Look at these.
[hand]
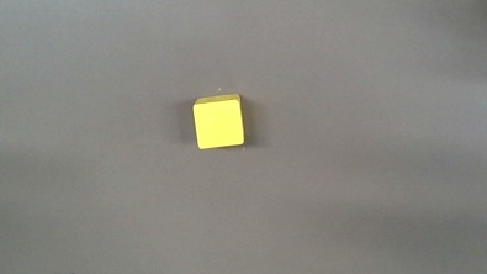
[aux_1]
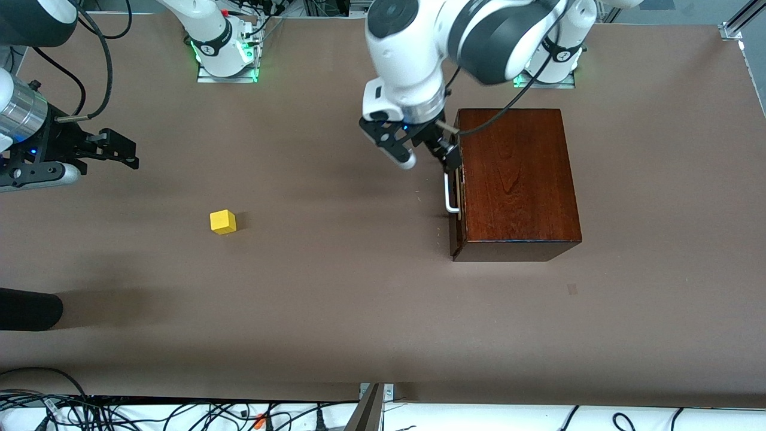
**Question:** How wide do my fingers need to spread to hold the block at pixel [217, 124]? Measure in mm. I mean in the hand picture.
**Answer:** 54 mm

